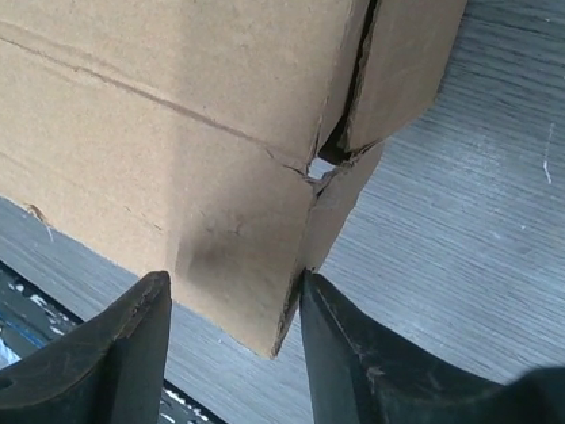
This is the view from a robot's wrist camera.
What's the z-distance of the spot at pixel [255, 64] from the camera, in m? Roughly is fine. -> approx. 0.11 m
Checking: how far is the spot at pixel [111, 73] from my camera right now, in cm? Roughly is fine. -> approx. 13 cm
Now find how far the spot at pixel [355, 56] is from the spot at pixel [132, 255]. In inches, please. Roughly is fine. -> approx. 4 in
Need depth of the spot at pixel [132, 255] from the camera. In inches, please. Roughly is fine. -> approx. 6 in
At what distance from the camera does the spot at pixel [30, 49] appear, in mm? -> approx. 148 mm
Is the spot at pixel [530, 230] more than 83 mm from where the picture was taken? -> yes
